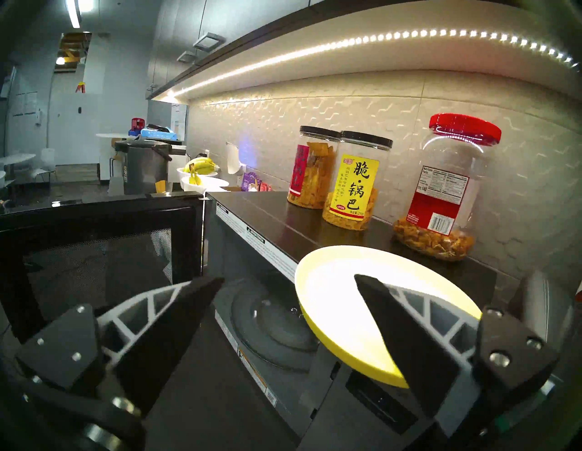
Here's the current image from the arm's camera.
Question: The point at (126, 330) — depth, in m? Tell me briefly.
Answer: In this image, the depth of the point at (126, 330) is roughly 0.06 m.

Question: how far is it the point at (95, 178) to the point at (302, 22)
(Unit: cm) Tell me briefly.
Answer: The estimated distance from the point at (302, 22) to the point at (95, 178) is 533 cm.

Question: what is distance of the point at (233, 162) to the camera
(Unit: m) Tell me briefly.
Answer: Relative to the camera, the point at (233, 162) sits at a depth of 1.03 m.

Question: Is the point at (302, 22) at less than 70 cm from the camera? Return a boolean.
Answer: True

